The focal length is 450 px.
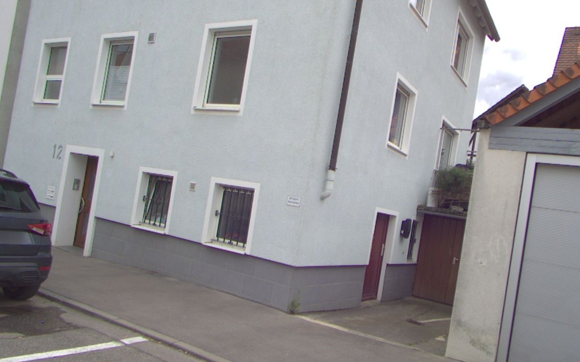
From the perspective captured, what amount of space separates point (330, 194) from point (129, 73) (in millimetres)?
5158

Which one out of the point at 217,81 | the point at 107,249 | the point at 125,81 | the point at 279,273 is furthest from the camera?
the point at 125,81

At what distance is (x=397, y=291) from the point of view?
1006 cm

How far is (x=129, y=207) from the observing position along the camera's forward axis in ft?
29.3

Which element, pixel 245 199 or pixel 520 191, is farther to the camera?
pixel 245 199

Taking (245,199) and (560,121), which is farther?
(245,199)

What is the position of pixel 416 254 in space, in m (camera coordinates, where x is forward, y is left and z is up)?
(10.95, -3.19, -1.77)

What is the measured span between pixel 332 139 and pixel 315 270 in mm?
2020

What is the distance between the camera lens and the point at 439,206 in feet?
35.2

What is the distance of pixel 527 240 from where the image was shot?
493 centimetres

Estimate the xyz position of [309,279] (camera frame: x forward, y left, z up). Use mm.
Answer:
(6986, -319, -1488)

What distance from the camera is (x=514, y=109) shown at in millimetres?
5107

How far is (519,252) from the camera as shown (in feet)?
16.5

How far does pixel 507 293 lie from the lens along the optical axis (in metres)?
5.00

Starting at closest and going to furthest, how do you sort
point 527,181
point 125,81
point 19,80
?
point 527,181 < point 125,81 < point 19,80

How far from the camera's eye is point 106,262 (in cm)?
914

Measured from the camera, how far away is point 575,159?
4.83 metres

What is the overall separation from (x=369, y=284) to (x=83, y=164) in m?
6.81

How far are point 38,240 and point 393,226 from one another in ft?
21.5

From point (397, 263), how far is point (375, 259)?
823 millimetres

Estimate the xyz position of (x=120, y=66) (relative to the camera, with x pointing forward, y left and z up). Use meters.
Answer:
(10.71, 3.77, 2.46)

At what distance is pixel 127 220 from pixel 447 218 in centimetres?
714

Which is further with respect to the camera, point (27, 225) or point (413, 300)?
point (413, 300)
